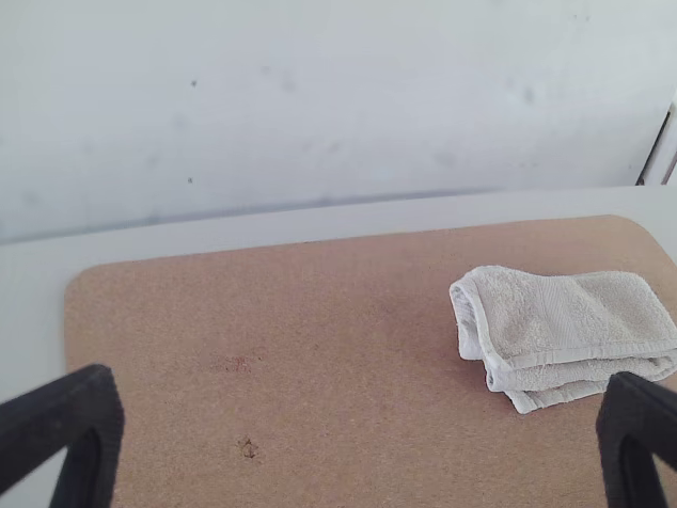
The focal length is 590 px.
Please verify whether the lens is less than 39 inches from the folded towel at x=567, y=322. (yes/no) yes
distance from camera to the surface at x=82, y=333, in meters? Looks like 0.402 meters.
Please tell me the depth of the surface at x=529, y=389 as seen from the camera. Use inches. About 16.2 inches.
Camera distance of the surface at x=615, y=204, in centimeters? About 67.6 centimeters.
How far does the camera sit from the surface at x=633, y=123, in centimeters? 100.9 centimeters or so.
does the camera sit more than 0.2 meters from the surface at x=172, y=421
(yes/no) yes
